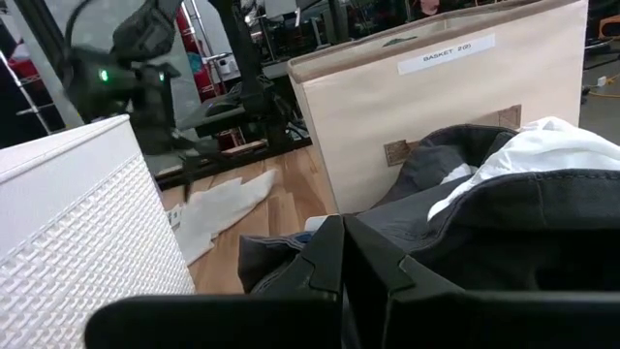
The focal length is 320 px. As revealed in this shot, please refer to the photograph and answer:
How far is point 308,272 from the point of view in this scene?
65 millimetres

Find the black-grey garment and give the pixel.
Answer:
(465,223)

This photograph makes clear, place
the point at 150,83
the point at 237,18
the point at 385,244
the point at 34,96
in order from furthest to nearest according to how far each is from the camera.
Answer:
the point at 34,96 > the point at 237,18 > the point at 150,83 > the point at 385,244

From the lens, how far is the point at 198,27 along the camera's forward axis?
5.150 feet

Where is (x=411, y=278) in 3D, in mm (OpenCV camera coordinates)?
(20, 21, 63)

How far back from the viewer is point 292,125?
74.6 centimetres

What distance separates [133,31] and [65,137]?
32.1cm

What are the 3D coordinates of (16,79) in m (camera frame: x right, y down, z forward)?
(-1.161, -0.379, 1.231)

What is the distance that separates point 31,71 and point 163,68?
1.204 metres

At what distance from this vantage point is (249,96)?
2.282 ft

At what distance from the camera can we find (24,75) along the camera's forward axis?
1236 mm

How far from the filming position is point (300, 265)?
6.8 centimetres

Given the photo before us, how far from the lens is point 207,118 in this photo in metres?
0.890

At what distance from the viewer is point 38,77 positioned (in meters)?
1.248

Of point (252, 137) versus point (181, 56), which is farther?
point (181, 56)

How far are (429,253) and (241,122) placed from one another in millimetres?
776

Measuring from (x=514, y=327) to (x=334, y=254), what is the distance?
4.3 centimetres

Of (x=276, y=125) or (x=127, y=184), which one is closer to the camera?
(x=127, y=184)
